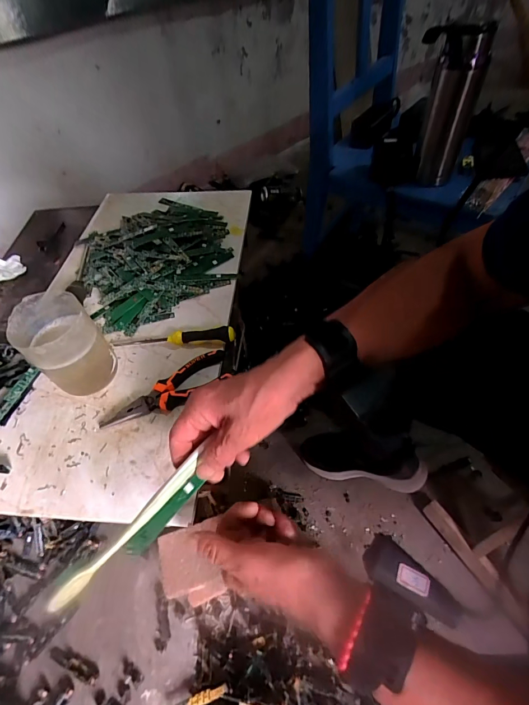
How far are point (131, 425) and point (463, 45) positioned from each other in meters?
0.661

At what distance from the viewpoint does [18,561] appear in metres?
0.681

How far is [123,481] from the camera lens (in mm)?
354

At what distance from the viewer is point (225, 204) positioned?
2.049 feet

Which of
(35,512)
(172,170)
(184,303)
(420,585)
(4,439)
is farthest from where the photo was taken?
(172,170)

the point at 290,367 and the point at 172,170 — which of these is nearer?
the point at 290,367

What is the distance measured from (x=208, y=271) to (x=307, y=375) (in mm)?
297

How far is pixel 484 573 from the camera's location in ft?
1.993

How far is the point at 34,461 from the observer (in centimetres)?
37.1

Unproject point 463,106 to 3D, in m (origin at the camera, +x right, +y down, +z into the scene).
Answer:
(0.300, -0.372, 0.522)

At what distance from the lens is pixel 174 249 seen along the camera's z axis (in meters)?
0.523

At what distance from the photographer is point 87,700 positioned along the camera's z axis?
57.3 centimetres

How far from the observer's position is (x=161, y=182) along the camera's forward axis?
4.002 feet

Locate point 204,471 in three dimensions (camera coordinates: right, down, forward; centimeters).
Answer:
(-5.2, 10.2, 29.8)

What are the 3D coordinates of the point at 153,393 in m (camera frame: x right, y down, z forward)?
(-0.129, 0.048, 0.402)

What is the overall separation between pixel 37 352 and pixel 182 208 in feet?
1.268

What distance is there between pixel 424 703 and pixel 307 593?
89 millimetres

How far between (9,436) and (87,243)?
32.8 centimetres

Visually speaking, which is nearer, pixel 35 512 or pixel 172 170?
pixel 35 512

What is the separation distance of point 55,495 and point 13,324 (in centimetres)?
17.9

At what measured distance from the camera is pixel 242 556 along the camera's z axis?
266 mm

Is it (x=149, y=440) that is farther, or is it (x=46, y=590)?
(x=46, y=590)

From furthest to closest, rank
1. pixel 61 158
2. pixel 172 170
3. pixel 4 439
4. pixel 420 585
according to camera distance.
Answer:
pixel 172 170 → pixel 61 158 → pixel 4 439 → pixel 420 585
